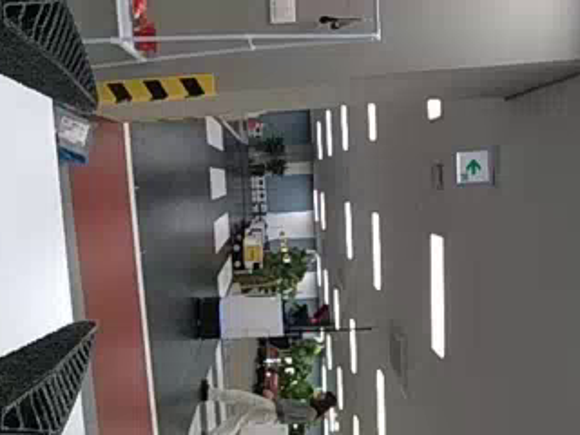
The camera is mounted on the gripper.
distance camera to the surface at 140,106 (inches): 88.0
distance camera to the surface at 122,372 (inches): 101.3
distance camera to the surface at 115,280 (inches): 101.0
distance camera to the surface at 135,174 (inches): 120.7
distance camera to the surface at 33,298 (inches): 16.3
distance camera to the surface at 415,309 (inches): 195.5
